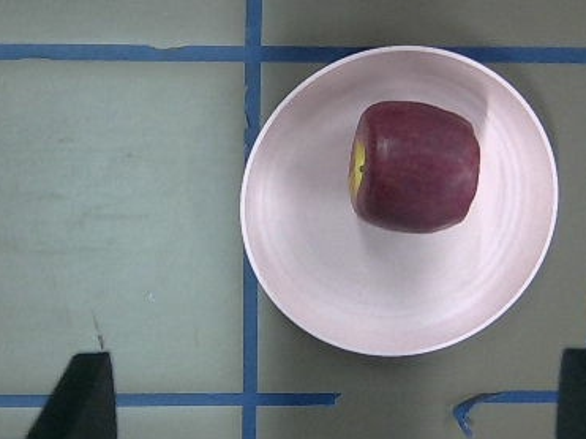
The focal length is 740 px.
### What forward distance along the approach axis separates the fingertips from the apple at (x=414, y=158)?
About 247 millimeters.

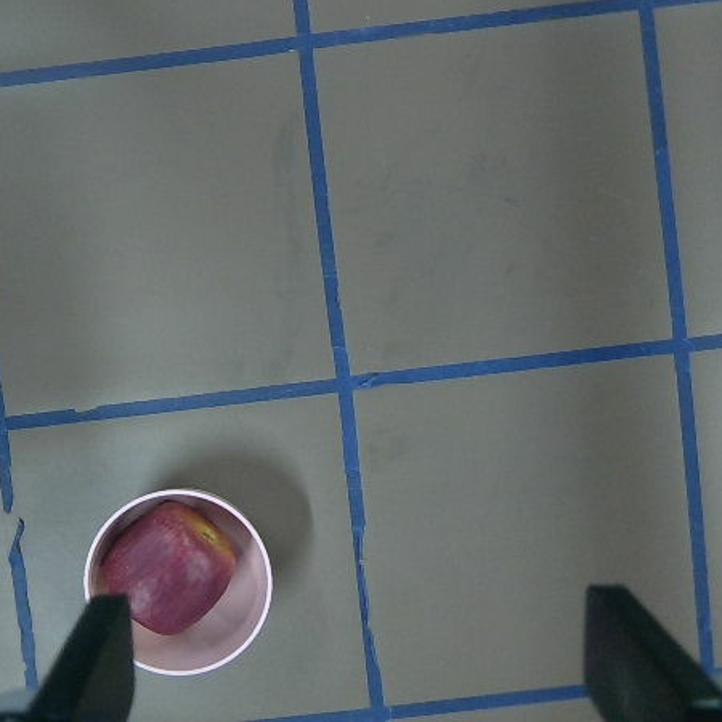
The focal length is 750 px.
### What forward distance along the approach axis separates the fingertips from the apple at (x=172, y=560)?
About 306 millimeters.

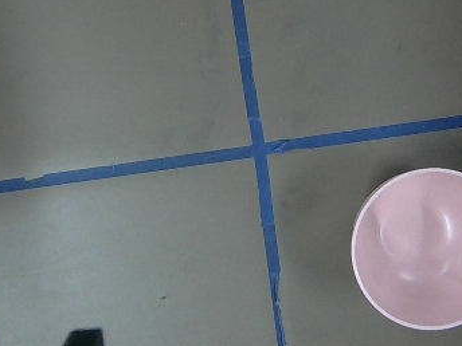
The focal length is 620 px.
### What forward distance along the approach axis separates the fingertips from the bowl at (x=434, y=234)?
About 340 millimeters.

